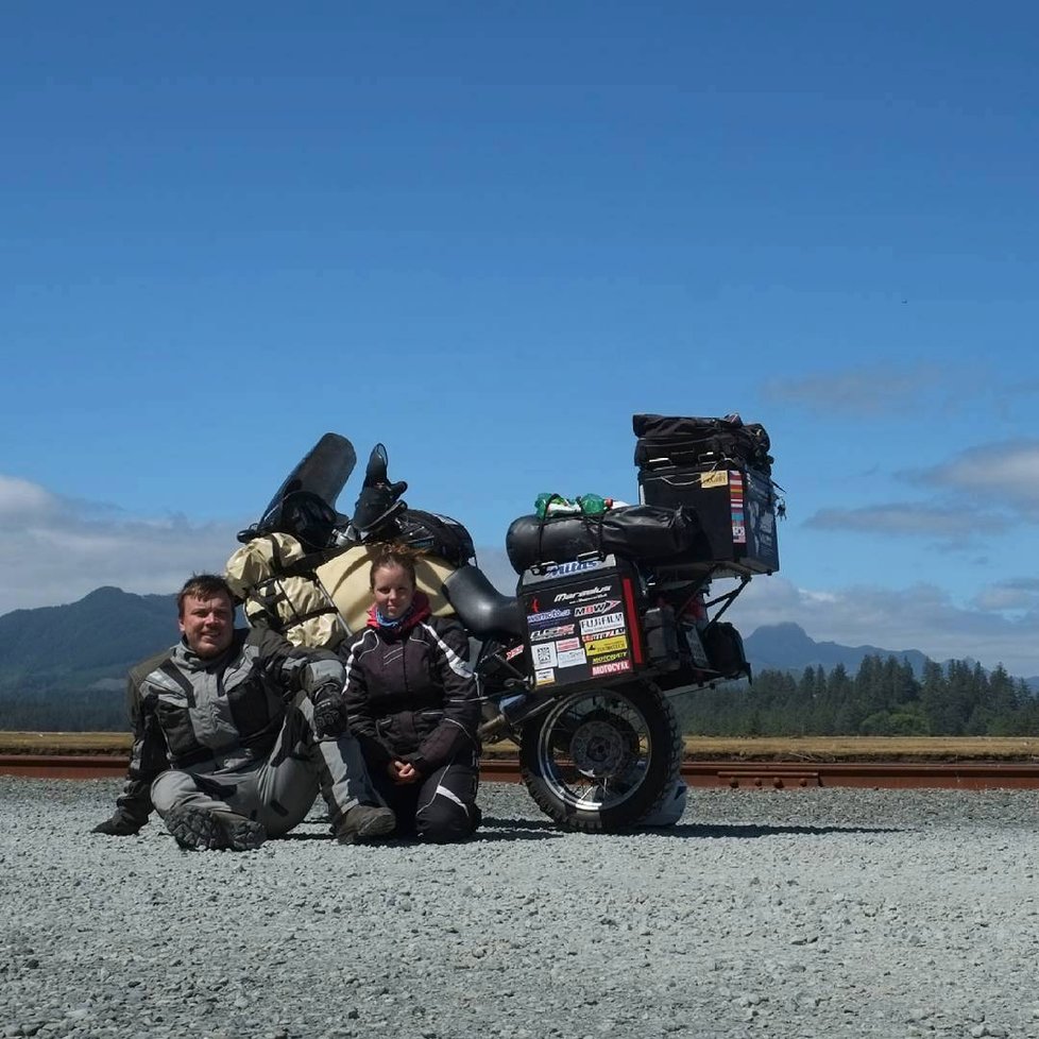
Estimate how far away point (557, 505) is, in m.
9.02
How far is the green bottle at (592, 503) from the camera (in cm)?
890.6
